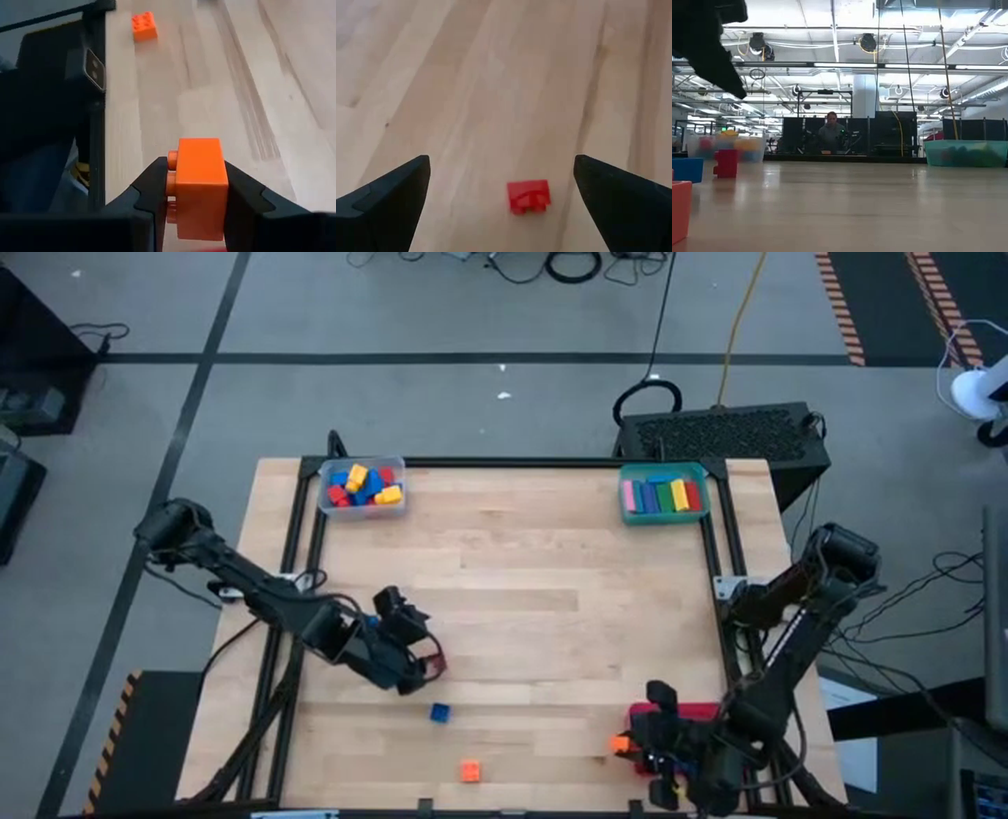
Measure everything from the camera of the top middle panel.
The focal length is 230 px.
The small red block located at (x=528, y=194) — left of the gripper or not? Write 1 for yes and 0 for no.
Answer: 0
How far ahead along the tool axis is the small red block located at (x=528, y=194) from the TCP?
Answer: Around 2.6 in.
